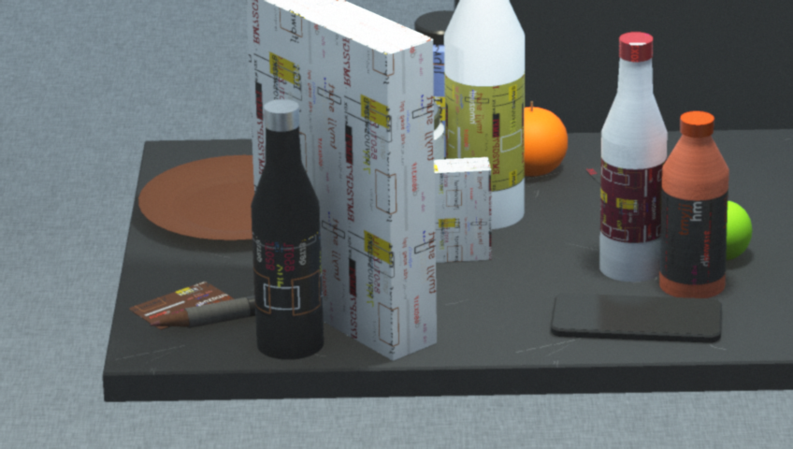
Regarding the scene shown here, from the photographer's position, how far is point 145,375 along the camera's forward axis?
2535 mm

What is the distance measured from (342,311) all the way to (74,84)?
266.1 centimetres

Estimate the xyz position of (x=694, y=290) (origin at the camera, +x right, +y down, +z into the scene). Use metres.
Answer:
(0.272, 0.060, 2.637)

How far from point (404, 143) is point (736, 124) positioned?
7.900 feet

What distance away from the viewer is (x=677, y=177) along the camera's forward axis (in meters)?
2.597

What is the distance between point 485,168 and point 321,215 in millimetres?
195

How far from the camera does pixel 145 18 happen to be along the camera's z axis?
17.902ft

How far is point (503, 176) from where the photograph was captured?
276.1 cm

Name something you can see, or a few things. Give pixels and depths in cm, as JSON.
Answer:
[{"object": "box", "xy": [463, 210], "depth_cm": 269.6}, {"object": "marker", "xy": [210, 313], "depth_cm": 260.3}]

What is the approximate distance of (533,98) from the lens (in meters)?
4.782

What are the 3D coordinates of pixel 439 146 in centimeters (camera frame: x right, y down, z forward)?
(4.1, -7.4, 274.3)

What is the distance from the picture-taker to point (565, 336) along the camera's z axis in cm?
257.8

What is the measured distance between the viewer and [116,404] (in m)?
4.109

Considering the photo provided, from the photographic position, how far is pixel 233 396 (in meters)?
2.544

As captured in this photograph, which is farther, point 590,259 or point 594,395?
point 594,395

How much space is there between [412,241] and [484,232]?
20.9 cm

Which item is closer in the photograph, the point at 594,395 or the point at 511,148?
the point at 511,148

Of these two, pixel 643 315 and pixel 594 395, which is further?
pixel 594 395
